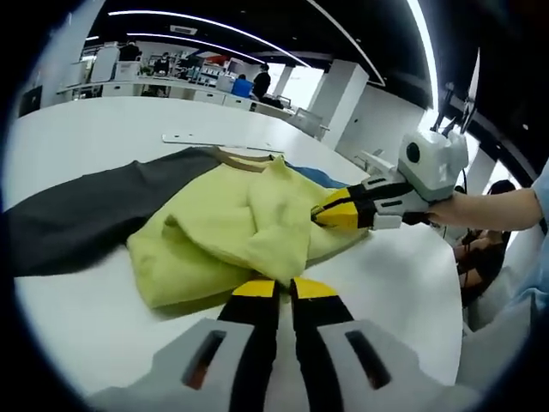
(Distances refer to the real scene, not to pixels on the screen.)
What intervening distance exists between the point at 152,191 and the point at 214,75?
633.3cm

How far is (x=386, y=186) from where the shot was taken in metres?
0.20

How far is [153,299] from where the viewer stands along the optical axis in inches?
3.07

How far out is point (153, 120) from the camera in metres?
0.33

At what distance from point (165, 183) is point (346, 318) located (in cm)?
21.1

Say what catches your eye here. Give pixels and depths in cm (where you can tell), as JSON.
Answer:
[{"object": "brown collar band", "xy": [235, 158]}, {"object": "dark grey panel", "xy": [81, 220]}, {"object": "yellow garment", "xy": [227, 227], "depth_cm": 11.6}, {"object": "white table", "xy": [76, 318]}]

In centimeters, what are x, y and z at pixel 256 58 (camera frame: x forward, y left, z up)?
(555.0, 104.3, 570.5)

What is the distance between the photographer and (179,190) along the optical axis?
17.9cm

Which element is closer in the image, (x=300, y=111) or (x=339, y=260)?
(x=339, y=260)

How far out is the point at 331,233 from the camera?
201mm

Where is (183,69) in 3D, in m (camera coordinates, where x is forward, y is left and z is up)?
(3.697, 2.966, 3.900)

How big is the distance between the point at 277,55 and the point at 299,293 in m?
7.39

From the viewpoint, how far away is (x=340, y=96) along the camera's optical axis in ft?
11.76

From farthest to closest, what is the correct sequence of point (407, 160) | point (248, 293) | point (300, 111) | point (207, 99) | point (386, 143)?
1. point (386, 143)
2. point (300, 111)
3. point (207, 99)
4. point (407, 160)
5. point (248, 293)

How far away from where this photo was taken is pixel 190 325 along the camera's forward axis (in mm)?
83

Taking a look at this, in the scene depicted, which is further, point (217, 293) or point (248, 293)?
point (217, 293)

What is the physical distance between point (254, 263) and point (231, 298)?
27 mm

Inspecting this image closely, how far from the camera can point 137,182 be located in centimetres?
15.6
